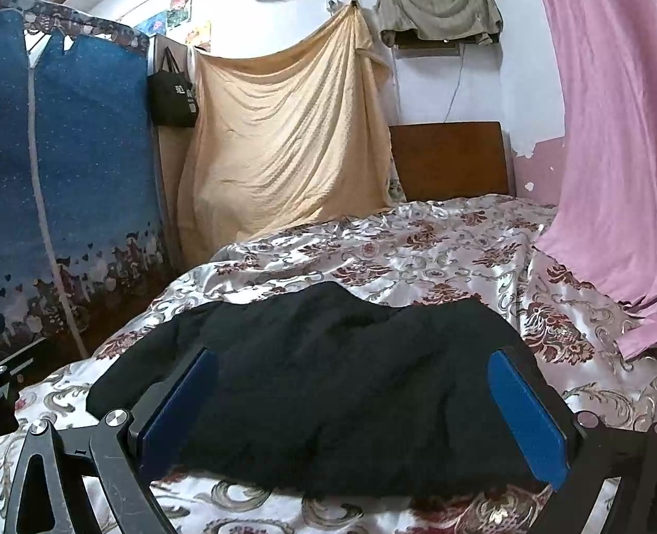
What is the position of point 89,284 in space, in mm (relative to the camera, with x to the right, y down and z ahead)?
(-871, 71, 934)

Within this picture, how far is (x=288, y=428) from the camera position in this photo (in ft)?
0.809

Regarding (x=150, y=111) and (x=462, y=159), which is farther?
(x=462, y=159)

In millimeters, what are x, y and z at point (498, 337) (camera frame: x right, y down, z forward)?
(186, 79, 315)

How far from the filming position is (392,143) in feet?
6.005

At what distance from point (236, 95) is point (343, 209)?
0.994 m

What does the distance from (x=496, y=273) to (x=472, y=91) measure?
1.583 m

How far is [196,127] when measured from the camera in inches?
63.16

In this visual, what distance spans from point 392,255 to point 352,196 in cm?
80.8

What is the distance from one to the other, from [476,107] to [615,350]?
1881 mm

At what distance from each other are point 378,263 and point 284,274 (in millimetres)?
275

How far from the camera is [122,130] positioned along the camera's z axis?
1111 millimetres

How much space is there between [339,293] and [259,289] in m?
0.395

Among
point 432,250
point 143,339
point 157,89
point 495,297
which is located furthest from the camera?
point 157,89

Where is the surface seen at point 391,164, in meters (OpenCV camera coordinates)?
(0.370, -0.605, 1.824)

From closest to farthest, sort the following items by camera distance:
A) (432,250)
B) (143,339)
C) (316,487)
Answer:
(316,487), (143,339), (432,250)

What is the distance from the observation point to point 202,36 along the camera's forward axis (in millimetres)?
1898

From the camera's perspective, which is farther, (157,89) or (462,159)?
(462,159)

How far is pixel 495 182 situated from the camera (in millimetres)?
1758

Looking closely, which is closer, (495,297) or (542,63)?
(495,297)

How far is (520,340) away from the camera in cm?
30.0

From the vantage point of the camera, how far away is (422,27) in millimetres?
1529

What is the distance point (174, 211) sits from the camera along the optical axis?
160.9cm
